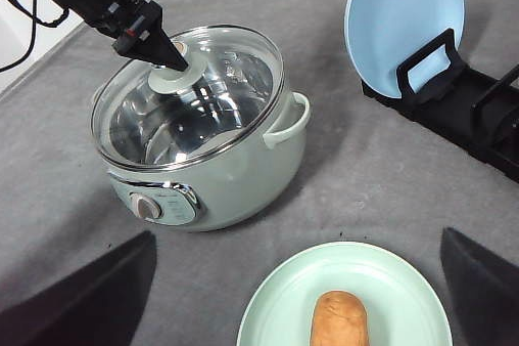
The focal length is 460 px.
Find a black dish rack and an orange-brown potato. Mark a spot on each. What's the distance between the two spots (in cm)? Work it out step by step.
Black dish rack: at (493, 120), depth ≈ 58.1 cm
Orange-brown potato: at (338, 336), depth ≈ 40.5 cm
Difference across the image ≈ 28.5 cm
Depth difference = 58.1 - 40.5 = 17.6 cm
Distance = √(difference across the image² + depth difference²) = √(28.5² + 17.6²) = 33.5 cm
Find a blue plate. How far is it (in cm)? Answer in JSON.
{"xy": [402, 1], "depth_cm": 62.2}
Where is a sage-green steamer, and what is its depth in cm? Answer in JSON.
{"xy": [238, 187], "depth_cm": 50.9}
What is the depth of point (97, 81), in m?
0.875
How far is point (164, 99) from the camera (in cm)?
62.5
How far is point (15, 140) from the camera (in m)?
0.801
